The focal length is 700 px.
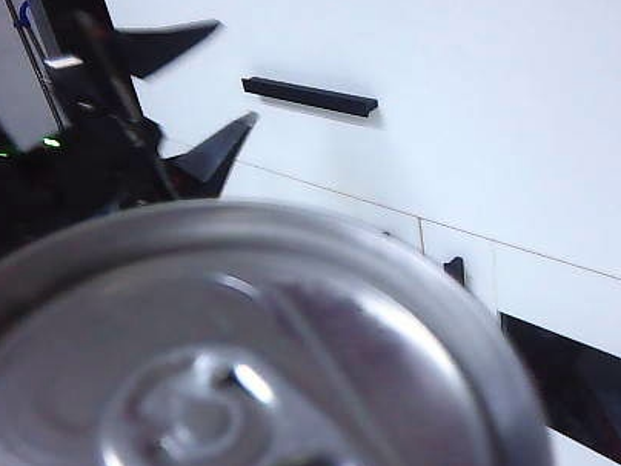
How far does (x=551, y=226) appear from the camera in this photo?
0.486 metres

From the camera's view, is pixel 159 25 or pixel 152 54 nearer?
pixel 152 54

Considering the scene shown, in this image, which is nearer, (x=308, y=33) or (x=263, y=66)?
(x=308, y=33)

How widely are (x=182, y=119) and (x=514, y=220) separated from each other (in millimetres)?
402

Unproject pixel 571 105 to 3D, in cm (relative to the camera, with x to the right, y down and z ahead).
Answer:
(15.9, -7.8, 42.8)

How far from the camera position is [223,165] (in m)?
0.523

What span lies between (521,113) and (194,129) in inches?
15.91

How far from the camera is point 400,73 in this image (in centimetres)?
51.3

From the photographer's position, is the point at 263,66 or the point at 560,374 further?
the point at 263,66

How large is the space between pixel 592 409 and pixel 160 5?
54.0 centimetres

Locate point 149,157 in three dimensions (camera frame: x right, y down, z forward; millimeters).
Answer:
(-106, -50, 461)

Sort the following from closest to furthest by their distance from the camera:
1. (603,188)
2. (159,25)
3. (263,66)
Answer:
(603,188), (263,66), (159,25)

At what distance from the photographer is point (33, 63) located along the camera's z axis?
6.743ft

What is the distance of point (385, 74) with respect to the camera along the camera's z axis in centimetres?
52.3

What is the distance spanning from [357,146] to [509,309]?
0.598 ft

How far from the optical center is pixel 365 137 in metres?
0.576

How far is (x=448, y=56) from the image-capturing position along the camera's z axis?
474mm

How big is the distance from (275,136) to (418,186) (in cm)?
16.8

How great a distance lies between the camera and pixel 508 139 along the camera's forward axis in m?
0.474

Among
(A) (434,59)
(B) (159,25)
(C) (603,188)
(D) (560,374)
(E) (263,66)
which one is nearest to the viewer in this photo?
(C) (603,188)

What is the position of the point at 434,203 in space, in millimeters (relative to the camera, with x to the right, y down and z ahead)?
(99, -23, 559)

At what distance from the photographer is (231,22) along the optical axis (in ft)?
2.045

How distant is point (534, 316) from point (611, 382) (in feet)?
0.245
